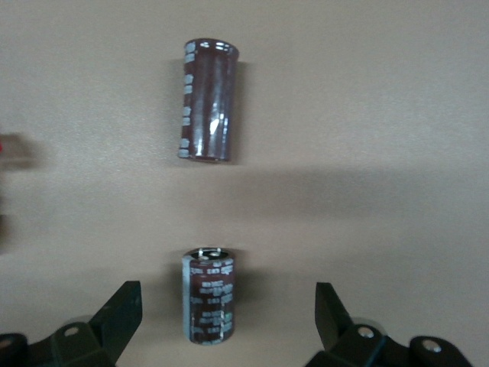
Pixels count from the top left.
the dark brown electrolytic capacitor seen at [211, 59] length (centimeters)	6.1
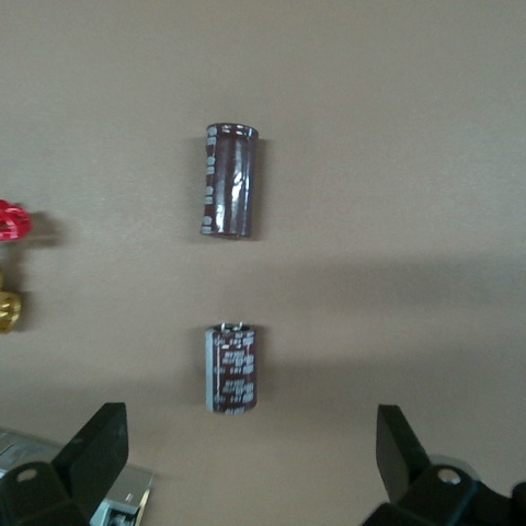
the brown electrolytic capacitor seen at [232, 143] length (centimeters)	6.1
